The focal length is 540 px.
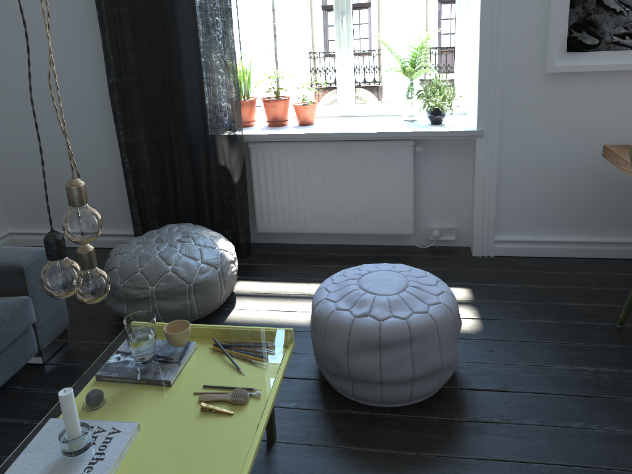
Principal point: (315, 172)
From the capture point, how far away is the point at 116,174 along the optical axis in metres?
3.52

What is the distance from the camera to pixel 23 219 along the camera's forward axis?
3731 mm

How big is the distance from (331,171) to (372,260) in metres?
0.59

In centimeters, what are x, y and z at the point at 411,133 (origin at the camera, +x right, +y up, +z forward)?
(55, 22, 310)

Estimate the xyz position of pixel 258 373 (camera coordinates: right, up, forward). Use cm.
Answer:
(-113, -393, 1064)

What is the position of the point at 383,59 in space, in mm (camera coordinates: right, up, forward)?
(437, 729, 3518)

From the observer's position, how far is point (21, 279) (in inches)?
89.7

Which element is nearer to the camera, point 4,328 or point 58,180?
point 4,328

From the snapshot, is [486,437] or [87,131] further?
[87,131]

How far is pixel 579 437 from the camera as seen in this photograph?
6.07 ft

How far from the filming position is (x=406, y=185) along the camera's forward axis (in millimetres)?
3245

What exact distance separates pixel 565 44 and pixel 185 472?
9.96 m

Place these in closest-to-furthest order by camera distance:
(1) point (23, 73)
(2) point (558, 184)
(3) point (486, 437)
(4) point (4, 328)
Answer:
(3) point (486, 437), (4) point (4, 328), (2) point (558, 184), (1) point (23, 73)

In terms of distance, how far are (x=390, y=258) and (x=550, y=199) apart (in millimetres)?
978

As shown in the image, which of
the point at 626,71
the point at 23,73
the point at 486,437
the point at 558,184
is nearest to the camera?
the point at 486,437

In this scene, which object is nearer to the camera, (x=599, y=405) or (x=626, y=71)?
(x=599, y=405)

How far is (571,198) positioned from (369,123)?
124 cm

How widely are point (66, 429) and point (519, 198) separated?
102 inches

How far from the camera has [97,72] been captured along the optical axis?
3342mm

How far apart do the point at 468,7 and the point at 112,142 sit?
2.38 metres

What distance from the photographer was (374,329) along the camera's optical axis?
1949mm

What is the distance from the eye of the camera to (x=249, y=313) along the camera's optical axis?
9.01 feet

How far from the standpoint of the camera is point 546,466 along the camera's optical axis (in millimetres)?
1739
